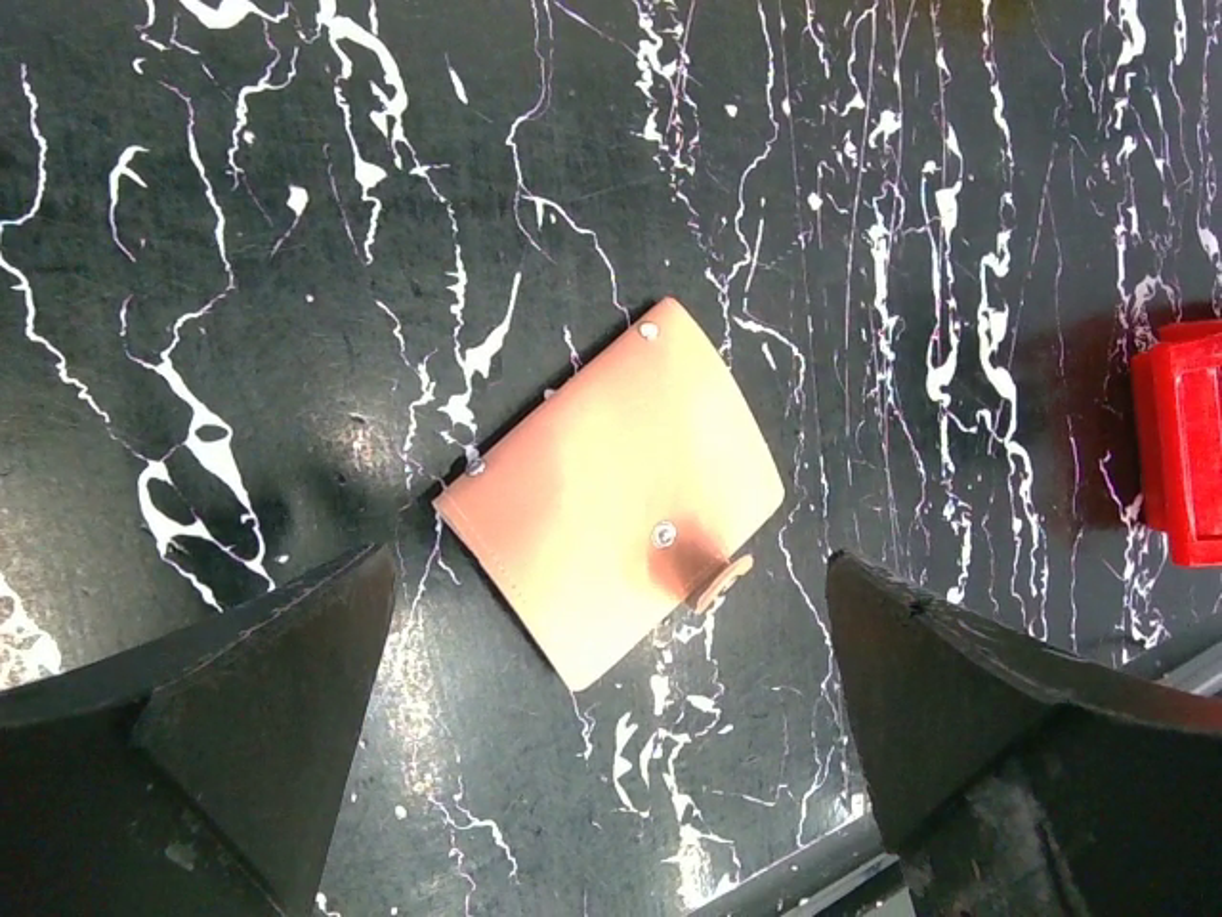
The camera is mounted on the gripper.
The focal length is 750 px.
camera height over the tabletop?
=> Approximately 21.7 cm
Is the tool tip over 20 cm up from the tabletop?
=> No
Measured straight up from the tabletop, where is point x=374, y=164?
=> Approximately 0.0 cm
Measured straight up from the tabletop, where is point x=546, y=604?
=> Approximately 1.6 cm
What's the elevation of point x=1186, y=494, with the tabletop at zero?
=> Approximately 3.2 cm
